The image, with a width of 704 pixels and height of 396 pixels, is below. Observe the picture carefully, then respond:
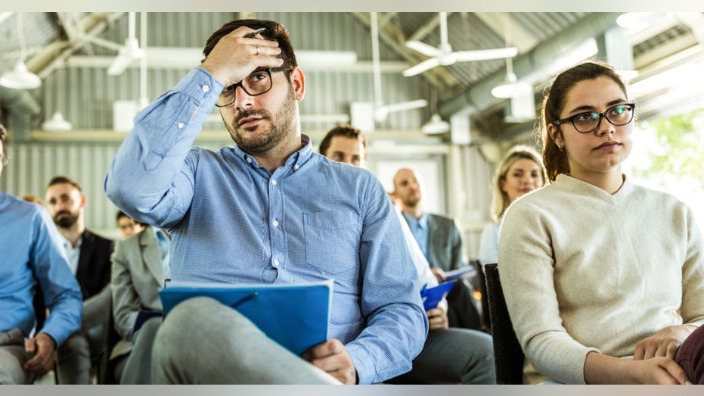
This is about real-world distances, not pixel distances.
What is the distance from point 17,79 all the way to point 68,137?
4.54 meters

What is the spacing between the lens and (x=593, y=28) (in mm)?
7035

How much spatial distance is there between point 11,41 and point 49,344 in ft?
30.0

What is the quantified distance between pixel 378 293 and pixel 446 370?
0.90 metres

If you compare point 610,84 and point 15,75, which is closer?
point 610,84

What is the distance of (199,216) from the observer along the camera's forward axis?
144 centimetres

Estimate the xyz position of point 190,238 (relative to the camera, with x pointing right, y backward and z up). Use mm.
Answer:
(-362, -1426, -90)

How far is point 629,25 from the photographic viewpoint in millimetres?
4555

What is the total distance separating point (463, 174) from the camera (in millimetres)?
12695

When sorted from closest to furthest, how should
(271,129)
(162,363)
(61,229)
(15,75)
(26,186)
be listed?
1. (162,363)
2. (271,129)
3. (61,229)
4. (15,75)
5. (26,186)

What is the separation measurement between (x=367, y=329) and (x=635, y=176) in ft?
35.3

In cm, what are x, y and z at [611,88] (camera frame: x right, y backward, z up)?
(63, -154, 27)

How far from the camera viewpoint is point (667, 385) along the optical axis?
1.24m

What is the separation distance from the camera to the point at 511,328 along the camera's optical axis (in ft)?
5.34

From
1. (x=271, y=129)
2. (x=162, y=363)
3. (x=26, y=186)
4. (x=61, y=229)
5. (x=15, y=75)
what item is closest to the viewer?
(x=162, y=363)

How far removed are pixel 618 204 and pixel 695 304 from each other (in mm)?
296

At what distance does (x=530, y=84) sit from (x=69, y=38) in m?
7.93

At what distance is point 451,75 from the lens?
12.4 metres

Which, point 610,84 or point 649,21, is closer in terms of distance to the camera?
point 610,84

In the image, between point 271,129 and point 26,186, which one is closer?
point 271,129

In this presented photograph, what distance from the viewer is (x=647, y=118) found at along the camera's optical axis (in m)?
9.04

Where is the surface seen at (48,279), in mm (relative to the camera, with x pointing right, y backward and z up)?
(-1051, -2211, -281)

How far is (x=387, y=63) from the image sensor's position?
12859 mm
